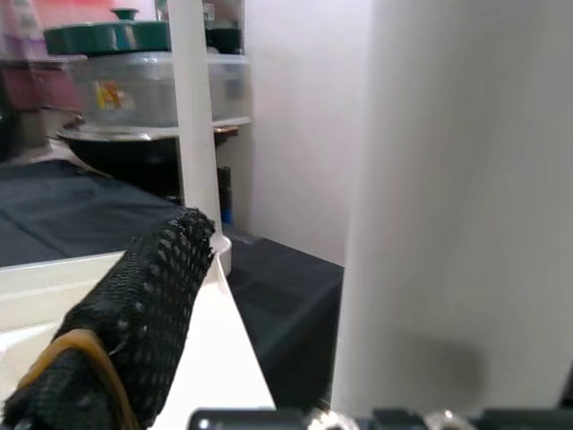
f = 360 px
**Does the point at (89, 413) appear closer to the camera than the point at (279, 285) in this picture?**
Yes.

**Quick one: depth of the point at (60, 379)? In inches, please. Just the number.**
2.1

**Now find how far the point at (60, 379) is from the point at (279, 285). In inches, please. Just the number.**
14.3

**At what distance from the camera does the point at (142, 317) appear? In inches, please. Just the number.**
2.5

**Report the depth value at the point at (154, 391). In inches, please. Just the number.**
2.6

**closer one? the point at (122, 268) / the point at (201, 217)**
point at (122, 268)

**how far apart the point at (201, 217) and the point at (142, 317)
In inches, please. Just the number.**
1.5

